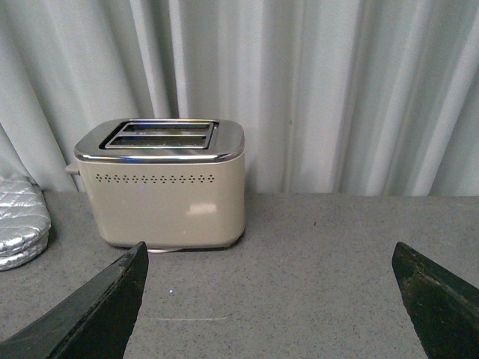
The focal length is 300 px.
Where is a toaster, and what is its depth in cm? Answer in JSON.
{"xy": [163, 179], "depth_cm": 42.2}
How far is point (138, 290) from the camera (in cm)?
9.1
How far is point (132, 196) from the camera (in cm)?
43.8
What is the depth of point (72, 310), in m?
0.07
